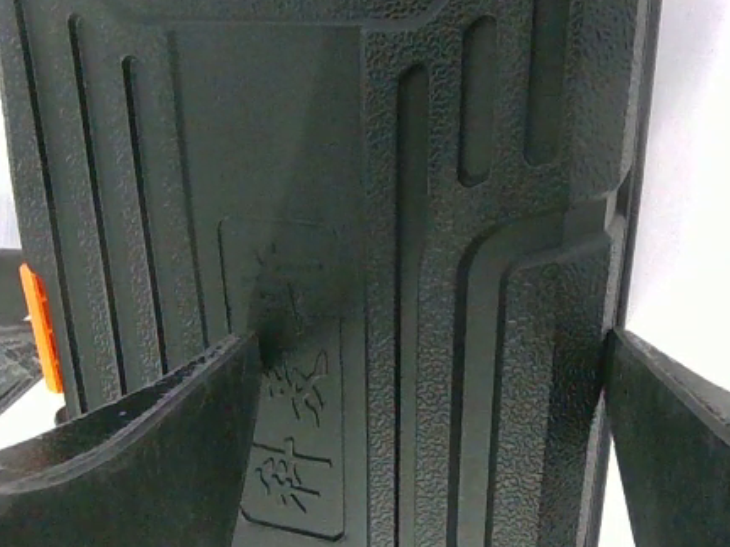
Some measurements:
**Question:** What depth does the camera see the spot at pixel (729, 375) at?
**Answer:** 7.1 inches.

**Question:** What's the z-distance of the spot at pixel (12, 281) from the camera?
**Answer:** 9.7 inches.

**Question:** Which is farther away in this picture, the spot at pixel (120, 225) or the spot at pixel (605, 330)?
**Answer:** The spot at pixel (120, 225).

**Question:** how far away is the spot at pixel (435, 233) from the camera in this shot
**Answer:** 5.2 inches.

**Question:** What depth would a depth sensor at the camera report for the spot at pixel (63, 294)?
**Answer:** 6.8 inches.

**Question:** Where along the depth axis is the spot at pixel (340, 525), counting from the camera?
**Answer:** 6.2 inches.

